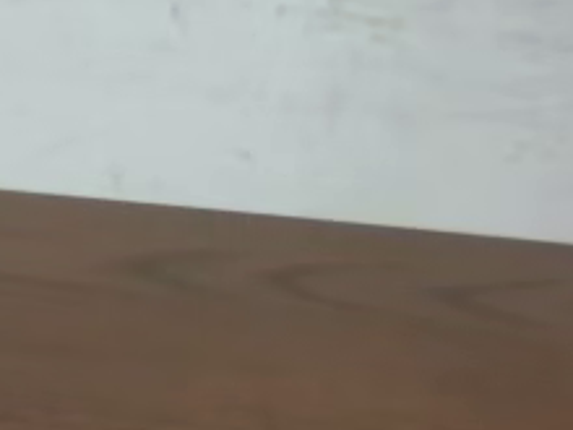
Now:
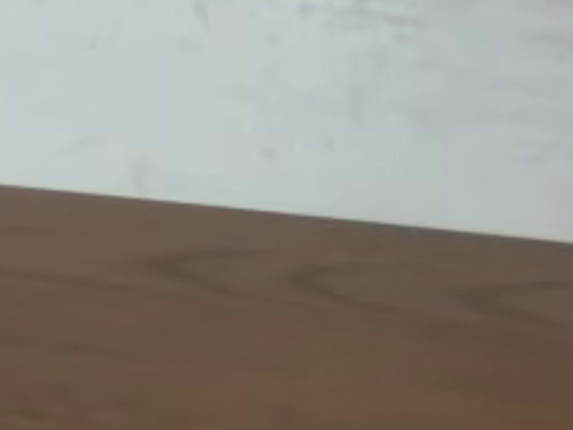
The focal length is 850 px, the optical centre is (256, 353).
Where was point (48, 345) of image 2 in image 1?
[25, 348]
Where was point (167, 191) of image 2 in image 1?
[145, 193]
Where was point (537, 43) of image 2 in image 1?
[512, 43]
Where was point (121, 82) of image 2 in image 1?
[97, 83]
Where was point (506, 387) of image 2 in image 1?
[483, 385]
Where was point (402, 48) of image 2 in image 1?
[378, 49]
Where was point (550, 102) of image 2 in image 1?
[526, 103]
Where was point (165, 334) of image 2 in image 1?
[143, 336]
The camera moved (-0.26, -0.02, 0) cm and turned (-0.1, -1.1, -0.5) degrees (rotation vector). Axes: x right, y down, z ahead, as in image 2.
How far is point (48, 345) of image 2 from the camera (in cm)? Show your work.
Match in image 1: (25, 348)
Lens distortion: small
Without the rotation = (25, 348) rotated by (0.1, 1.1, 0.5) degrees = (42, 345)
Parallax in x = 42 - 48 = -6 px, too small to triangulate
Depth: about 43.4 cm
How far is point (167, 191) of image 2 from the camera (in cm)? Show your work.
Match in image 1: (145, 193)
Lens distortion: small
Without the rotation = (145, 193) rotated by (0.1, 1.1, 0.5) degrees = (163, 191)
Parallax in x = 163 - 167 = -4 px, too small to triangulate
Depth: about 60.9 cm
